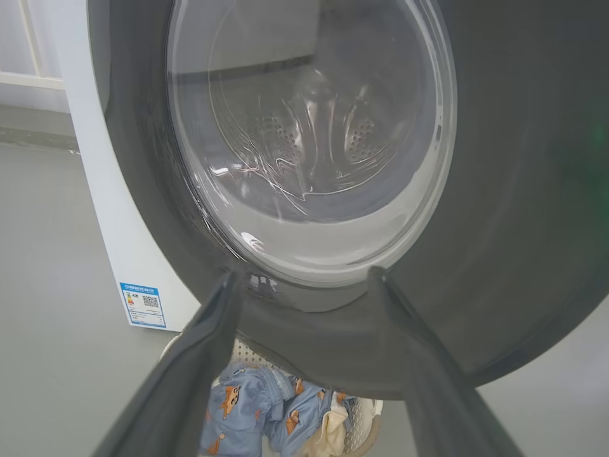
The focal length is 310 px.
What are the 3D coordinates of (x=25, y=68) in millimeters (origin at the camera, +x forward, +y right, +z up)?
(1059, -966, 555)

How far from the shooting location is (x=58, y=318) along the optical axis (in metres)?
0.617

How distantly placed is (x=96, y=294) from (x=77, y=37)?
0.523 m

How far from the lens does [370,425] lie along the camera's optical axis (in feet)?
1.309

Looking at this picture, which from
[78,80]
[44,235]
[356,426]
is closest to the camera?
[78,80]

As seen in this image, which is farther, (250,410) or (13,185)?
(13,185)

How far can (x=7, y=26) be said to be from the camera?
97.7cm

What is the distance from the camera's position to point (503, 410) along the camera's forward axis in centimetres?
56.5

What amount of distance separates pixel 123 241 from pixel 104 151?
0.475 feet

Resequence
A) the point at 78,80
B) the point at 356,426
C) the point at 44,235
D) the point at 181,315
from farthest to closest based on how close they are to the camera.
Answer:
1. the point at 44,235
2. the point at 181,315
3. the point at 356,426
4. the point at 78,80

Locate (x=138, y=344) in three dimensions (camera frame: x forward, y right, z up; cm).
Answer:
(59.4, -30.8, -21.6)

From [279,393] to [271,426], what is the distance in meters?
0.053

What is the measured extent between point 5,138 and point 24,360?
1033 millimetres

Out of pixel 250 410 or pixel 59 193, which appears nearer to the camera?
pixel 250 410

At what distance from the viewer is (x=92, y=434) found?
0.466 metres

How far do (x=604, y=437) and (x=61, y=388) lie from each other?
953 millimetres

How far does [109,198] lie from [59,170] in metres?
0.874

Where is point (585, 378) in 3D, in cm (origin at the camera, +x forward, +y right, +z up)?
(63.8, 59.7, -32.1)

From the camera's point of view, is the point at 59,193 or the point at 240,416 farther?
the point at 59,193

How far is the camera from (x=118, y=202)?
1.454ft

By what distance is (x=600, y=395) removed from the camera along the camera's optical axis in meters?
0.609

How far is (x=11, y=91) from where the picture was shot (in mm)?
1189

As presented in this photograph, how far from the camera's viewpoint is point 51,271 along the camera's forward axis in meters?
0.712
